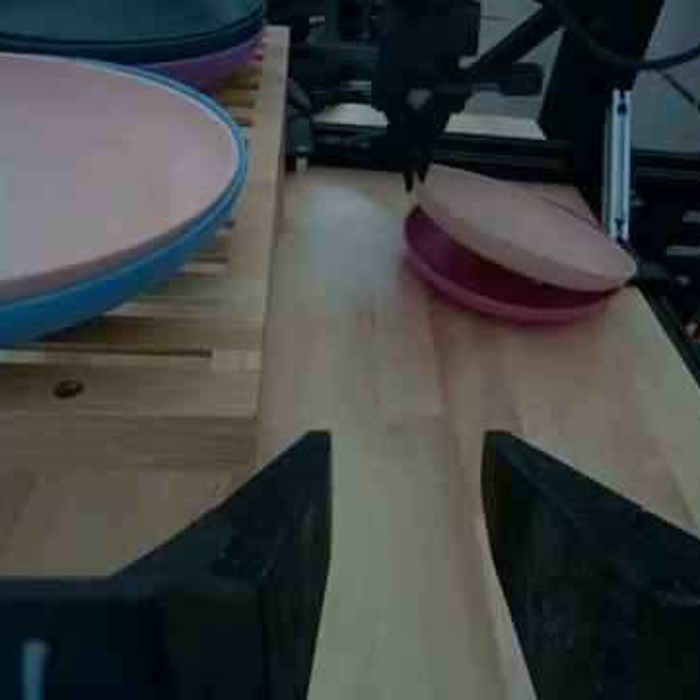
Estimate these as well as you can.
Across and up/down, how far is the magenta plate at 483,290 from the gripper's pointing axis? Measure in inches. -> Right: 3.4 inches, down: 2.7 inches.
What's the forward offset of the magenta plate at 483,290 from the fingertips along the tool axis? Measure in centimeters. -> Around 40.3 centimeters.
